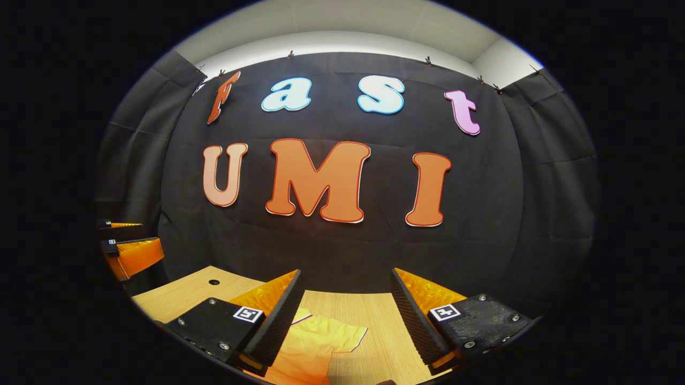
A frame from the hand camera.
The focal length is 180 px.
[request] Can you tell how far the tabletop seen at column 214, row 281 is from the camera?
[reply] The camera sees the tabletop seen at column 214, row 281 at a depth of 499mm.
[request] Can you tell how far the spot at column 342, row 203 is from the camera?
[reply] The camera sees the spot at column 342, row 203 at a depth of 585mm.
[request] Can you tell how far the table seen at column 364, row 315 is from the camera?
[reply] The camera sees the table seen at column 364, row 315 at a depth of 475mm.
